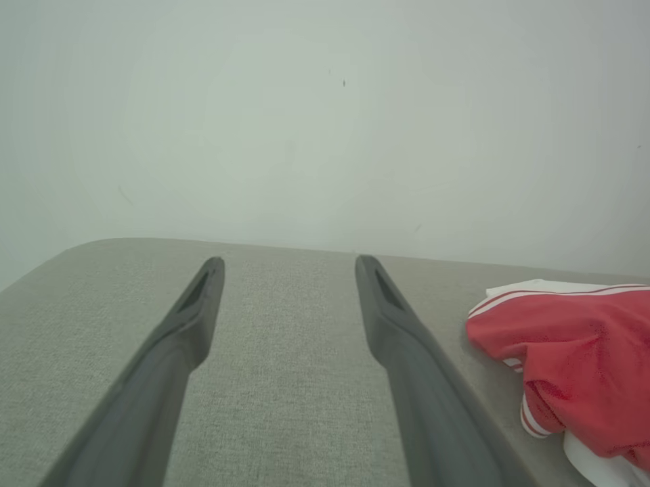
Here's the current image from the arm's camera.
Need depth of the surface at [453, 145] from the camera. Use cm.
I'd say 62.3cm.
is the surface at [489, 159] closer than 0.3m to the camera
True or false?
false
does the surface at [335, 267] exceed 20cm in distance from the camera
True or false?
true
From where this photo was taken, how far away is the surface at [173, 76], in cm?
53.5cm, roughly.
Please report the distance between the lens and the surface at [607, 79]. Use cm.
Its depth is about 60.6cm.
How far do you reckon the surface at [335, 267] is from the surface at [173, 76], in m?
Straight line: 0.426m.
